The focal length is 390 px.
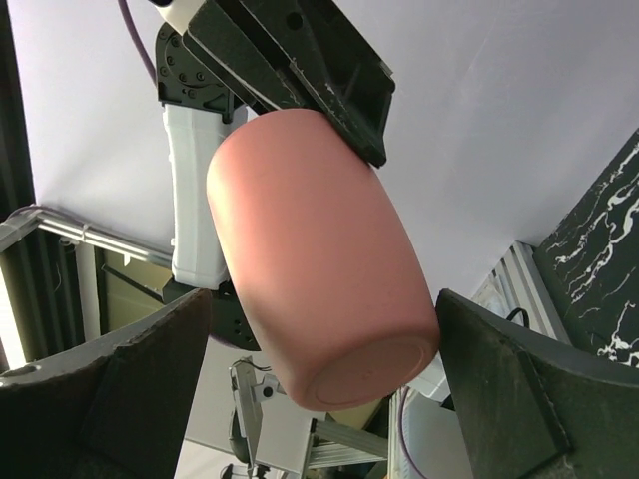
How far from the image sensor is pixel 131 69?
0.627m

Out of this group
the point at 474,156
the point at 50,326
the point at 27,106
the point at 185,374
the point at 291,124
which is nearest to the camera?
the point at 185,374

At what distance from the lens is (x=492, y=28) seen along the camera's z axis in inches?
20.16

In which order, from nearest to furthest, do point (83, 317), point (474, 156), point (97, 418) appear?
point (97, 418)
point (474, 156)
point (83, 317)

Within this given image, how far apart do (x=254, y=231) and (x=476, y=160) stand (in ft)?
1.864

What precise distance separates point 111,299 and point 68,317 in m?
0.421

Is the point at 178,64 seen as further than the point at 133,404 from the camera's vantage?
Yes

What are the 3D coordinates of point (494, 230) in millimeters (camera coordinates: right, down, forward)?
(302, -24, 688)

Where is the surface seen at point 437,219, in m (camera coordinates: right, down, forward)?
(0.203, -0.044, 0.694)

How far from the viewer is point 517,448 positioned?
8.3 centimetres

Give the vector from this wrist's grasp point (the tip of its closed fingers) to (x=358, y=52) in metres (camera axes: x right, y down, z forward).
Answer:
(0.021, -0.121, 0.057)

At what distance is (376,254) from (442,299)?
0.033 meters

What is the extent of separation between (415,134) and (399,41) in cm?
13.7

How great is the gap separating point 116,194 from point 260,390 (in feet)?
1.696

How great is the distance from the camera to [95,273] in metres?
3.295

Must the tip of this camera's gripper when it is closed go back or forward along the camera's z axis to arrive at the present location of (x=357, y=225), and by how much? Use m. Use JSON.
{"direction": "back", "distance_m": 0.022}

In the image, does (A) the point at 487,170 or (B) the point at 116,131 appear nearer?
(A) the point at 487,170

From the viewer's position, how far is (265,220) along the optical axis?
135 millimetres

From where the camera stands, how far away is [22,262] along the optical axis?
249.2 centimetres

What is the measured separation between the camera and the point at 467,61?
0.540 metres

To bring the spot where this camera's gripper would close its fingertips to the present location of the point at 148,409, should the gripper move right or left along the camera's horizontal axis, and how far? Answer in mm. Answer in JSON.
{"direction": "left", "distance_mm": 42}

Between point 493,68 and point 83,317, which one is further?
point 83,317

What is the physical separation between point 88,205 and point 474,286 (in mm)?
807

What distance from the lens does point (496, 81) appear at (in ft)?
1.798

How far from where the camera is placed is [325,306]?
113 millimetres

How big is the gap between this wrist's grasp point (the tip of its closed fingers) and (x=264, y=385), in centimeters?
80.1

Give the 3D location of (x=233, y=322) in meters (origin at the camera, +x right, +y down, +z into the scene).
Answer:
(-0.091, 0.080, 0.396)
